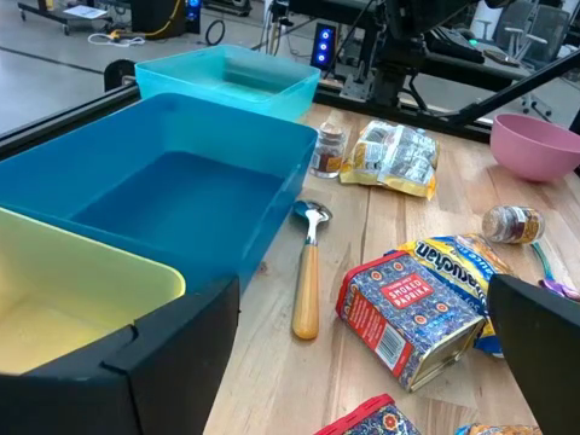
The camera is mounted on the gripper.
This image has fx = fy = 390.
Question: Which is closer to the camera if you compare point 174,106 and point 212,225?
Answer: Point 212,225.

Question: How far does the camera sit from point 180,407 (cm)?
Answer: 7.6 cm.

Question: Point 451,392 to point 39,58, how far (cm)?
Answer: 418.7 cm.

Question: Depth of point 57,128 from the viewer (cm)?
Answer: 47.3 cm.

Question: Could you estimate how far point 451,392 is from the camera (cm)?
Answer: 25.3 cm.

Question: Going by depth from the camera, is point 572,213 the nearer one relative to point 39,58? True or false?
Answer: True.

